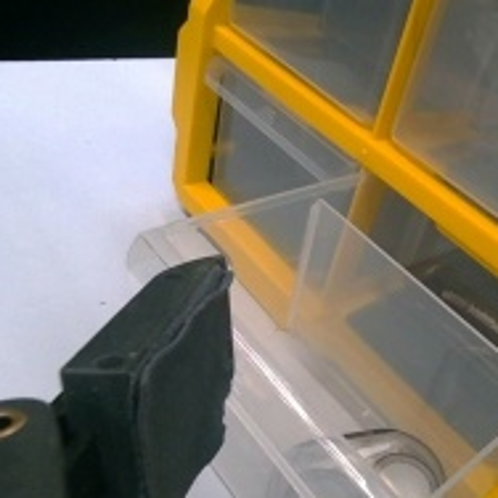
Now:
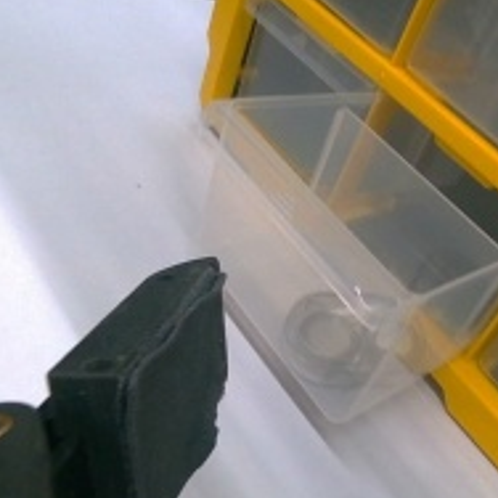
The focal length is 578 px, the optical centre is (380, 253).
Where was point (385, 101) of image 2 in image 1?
[370, 182]
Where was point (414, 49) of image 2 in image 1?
[398, 114]
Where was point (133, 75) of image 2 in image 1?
[102, 163]
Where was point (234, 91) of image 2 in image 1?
[209, 171]
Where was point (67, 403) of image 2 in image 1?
on the gripper
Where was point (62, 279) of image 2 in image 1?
hidden
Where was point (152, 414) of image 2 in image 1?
on the gripper
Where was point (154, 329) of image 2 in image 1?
on the gripper
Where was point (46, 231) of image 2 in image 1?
out of view
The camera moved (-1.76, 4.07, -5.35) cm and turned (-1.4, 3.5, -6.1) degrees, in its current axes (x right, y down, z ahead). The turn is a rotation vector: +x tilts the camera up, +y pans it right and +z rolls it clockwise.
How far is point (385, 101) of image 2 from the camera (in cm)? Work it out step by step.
Match in image 1: (370, 182)
Lens distortion: small
Without the rotation = (370, 182) rotated by (1.4, -3.5, 6.1) degrees = (343, 165)
Disparity in y = 165 - 101 = 64 px
Pixels from centre = 165 - 253 = -88 px
Depth = (focal length * move down - pixels from centre * move ahead) / disparity = (578 * 4.07 - (-88) * (-5.35)) / 64 = (2352.46 - 470.8) / 64 = 1881.66 / 64 = 29.4 cm
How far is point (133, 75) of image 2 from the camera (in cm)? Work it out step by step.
Match in image 1: (102, 163)
Lens distortion: small
Without the rotation = (102, 163) rotated by (1.4, -3.5, 6.1) degrees = (68, 113)
Disparity in x = 68 - 133 = -65 px
Pixels from centre = 68 - 380 = -312 px
Depth = (focal length * move right - pixels from centre * move ahead) / disparity = (578 * (-1.76) - (-312) * (-5.35)) / (-65) = (-1017.28 - 1669.2) / (-65) = -2686.48 / (-65) = 41.3 cm
